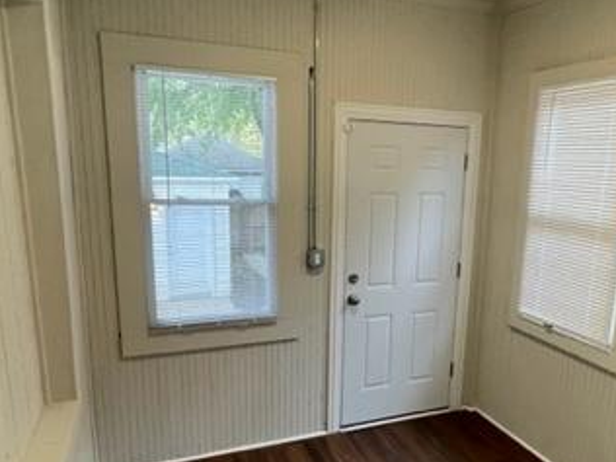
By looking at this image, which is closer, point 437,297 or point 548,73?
point 548,73

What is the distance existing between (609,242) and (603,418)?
2.91 ft

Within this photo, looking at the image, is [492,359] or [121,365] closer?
[121,365]

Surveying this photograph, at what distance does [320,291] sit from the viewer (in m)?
2.94

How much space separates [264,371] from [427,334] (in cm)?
111

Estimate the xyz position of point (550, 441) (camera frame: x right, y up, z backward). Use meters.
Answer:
(1.40, -1.21, -2.67)

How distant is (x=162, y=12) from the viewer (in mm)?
2537

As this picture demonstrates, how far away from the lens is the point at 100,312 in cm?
259

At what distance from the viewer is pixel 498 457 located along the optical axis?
279cm

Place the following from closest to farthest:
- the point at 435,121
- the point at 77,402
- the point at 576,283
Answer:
the point at 77,402
the point at 576,283
the point at 435,121

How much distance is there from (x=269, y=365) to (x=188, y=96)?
5.01 feet

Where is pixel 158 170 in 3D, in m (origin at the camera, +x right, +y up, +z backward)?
(-0.72, 0.29, -2.61)

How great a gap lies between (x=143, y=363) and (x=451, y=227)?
78.5 inches

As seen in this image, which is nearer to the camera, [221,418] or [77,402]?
[77,402]

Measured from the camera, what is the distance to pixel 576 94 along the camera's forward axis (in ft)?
8.29

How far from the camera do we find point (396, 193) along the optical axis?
3026 millimetres

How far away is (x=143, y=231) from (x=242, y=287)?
0.59 metres

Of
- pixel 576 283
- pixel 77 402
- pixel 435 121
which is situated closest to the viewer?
pixel 77 402

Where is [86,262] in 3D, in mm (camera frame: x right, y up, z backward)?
(-1056, -165, -2547)

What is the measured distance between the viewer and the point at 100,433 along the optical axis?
2.66 meters

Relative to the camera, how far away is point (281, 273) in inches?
112

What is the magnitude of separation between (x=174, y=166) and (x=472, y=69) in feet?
6.14

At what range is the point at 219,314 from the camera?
279 cm
